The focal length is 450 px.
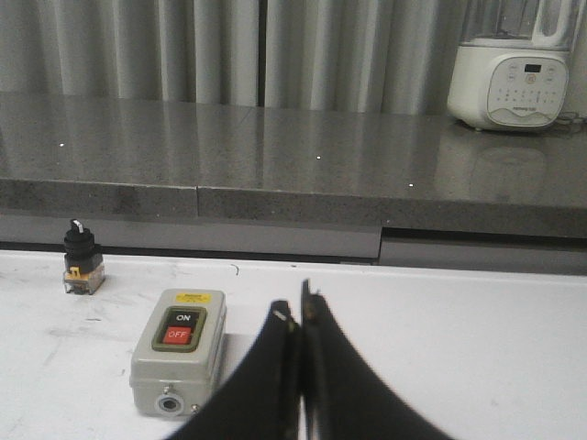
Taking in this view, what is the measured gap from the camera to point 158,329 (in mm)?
343

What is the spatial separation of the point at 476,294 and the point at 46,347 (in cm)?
43.6

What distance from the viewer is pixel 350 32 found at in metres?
1.07

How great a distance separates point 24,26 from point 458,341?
1.16 metres

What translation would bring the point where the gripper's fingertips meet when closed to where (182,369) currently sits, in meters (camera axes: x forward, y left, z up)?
(0.200, 0.078, -0.080)

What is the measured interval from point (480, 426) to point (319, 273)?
0.24 m

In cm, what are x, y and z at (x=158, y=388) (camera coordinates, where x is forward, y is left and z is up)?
(32.1, 9.3, -12.6)

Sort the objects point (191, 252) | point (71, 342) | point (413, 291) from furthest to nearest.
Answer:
1. point (191, 252)
2. point (413, 291)
3. point (71, 342)

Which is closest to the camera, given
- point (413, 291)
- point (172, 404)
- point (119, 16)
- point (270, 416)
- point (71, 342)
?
point (270, 416)

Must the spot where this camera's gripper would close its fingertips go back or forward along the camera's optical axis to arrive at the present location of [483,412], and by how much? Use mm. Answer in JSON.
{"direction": "forward", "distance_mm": 235}

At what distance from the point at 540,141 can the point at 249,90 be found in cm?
63.4

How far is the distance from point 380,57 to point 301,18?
0.20 metres

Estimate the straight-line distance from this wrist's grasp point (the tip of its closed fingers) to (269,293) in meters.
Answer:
0.38

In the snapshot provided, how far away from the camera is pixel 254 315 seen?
455 mm

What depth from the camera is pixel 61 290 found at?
1.572 ft

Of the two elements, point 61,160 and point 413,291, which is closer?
point 413,291

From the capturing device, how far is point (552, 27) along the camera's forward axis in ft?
2.85

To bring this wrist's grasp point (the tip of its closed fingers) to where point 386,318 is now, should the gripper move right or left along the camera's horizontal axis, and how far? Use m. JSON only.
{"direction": "right", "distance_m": 0.094}

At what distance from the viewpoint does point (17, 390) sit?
34.9 centimetres

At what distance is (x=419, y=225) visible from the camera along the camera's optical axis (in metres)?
0.53

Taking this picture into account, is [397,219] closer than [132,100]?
Yes

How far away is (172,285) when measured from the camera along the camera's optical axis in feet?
1.64

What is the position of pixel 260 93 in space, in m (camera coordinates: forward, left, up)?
(1.112, 0.076, 0.284)

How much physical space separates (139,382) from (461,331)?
30.2 cm

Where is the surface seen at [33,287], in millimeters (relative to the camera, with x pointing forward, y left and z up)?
(482, 272, -83)

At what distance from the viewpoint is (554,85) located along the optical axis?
0.85 m

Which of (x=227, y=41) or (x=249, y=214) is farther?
(x=227, y=41)
